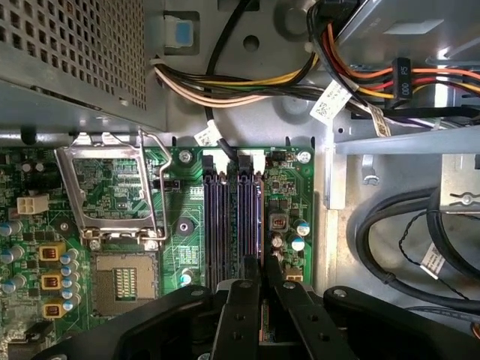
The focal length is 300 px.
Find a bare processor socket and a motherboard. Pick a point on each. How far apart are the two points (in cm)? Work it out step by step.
Bare processor socket: at (124, 281), depth ≈ 18.7 cm
Motherboard: at (289, 188), depth ≈ 18.3 cm
Offset across the image ≈ 12.0 cm
Depth offset = 18.7 − 18.3 = 0.4 cm
Straight-line distance = √(offset across the image² + depth offset²) = √(12.0² + 0.4²) = 12.0 cm
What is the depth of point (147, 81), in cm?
15.0
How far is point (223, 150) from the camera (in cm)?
17.3
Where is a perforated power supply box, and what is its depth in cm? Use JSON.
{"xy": [68, 52], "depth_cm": 7.9}
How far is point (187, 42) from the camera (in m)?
0.18
